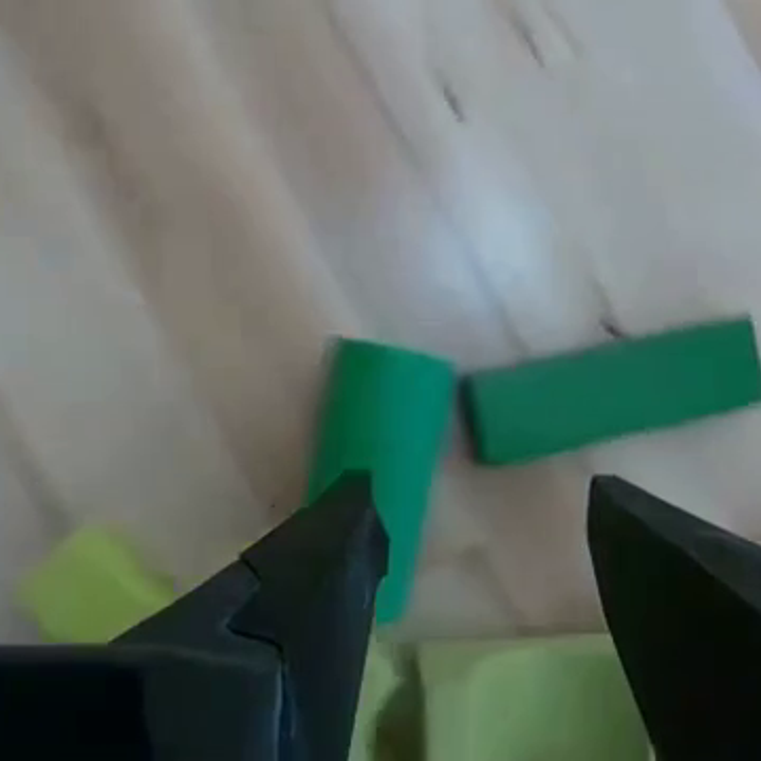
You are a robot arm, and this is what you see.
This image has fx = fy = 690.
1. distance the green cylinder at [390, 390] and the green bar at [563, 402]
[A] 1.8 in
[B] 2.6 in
[A] 1.8 in
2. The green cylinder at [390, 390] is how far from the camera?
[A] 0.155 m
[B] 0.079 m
[A] 0.155 m
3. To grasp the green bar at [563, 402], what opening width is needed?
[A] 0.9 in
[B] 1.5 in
[A] 0.9 in
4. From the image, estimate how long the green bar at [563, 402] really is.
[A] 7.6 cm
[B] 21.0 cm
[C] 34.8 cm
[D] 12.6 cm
[A] 7.6 cm
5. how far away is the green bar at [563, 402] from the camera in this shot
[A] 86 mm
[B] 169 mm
[B] 169 mm
